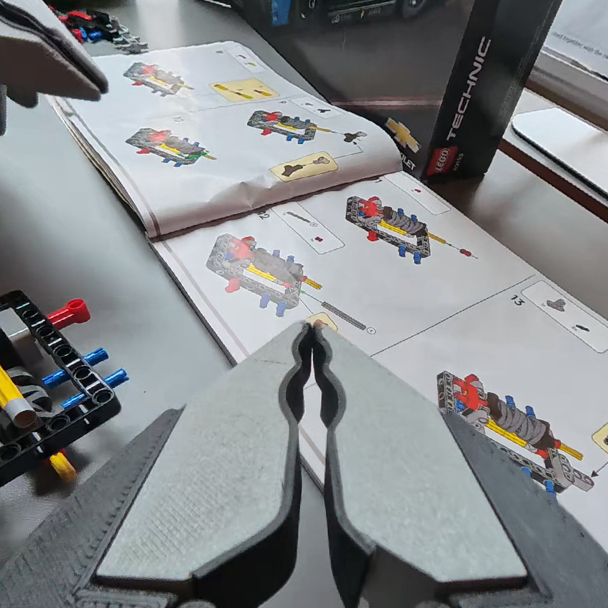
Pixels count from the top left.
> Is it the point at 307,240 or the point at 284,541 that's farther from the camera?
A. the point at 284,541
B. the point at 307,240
B
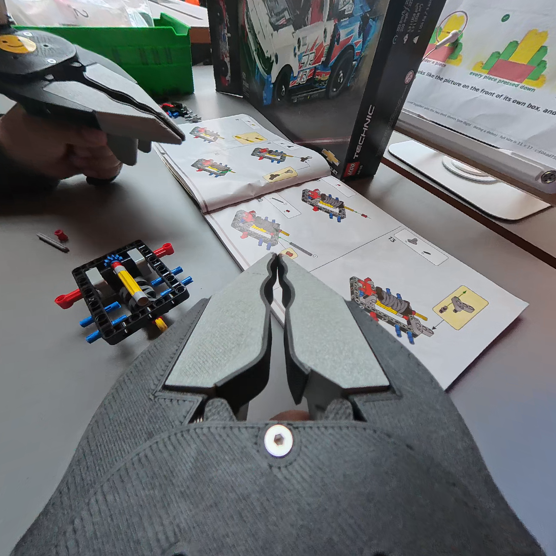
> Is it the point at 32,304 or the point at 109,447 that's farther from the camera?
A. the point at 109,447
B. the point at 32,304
B
